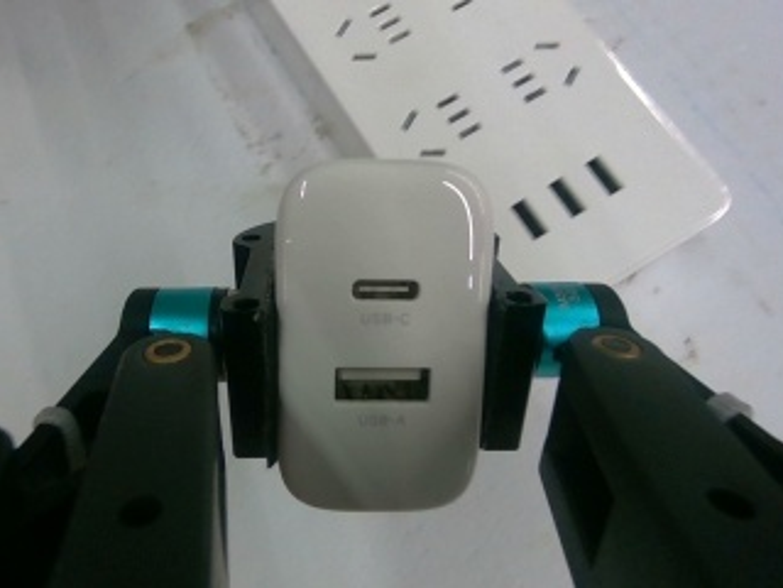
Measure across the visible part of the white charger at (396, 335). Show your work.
Physical size: about 2.9 cm
Opposite edges: (280, 335), (485, 335)
Size in the image = 485 - 280 = 205 px
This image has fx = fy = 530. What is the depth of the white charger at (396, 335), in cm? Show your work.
Depth = focal length * physical size / size in the image = 530 * 2.9 / 205 = 7.5 cm
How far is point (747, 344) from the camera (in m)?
0.178
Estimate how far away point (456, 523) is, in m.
0.169
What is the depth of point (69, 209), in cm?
20.3
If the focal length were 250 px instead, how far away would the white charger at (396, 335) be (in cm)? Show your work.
Depth = focal length * physical size / size in the image = 250 * 2.9 / 205 = 3.5 cm
